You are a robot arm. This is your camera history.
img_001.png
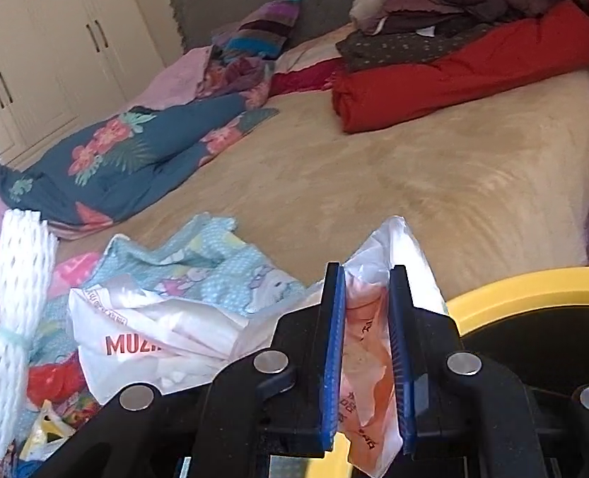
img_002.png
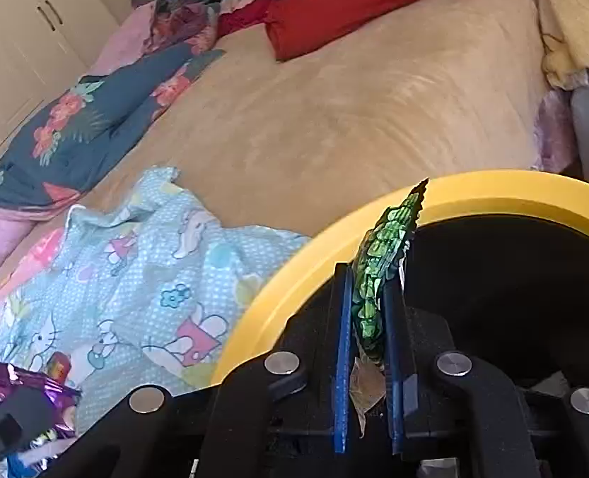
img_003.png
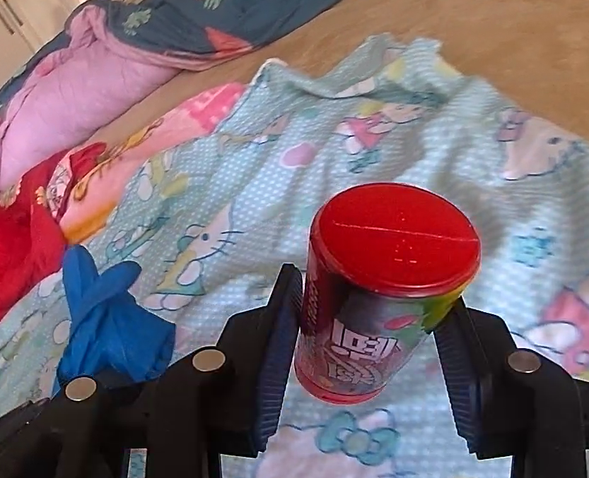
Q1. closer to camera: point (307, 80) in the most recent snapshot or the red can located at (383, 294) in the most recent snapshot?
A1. Pretty sure it's the red can located at (383, 294) in the most recent snapshot.

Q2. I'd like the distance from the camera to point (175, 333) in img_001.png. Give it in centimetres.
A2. That's 16.7 centimeters.

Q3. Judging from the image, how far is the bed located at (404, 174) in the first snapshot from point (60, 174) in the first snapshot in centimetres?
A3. About 97.4 centimeters apart.

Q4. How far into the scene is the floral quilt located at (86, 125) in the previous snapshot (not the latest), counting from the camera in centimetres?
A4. That's 97.4 centimeters.

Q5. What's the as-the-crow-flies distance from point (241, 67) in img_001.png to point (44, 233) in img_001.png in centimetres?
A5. approx 123.8 centimeters

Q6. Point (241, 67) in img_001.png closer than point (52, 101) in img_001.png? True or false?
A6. true

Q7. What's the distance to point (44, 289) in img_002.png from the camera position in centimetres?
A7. Maybe 60.4 centimeters.

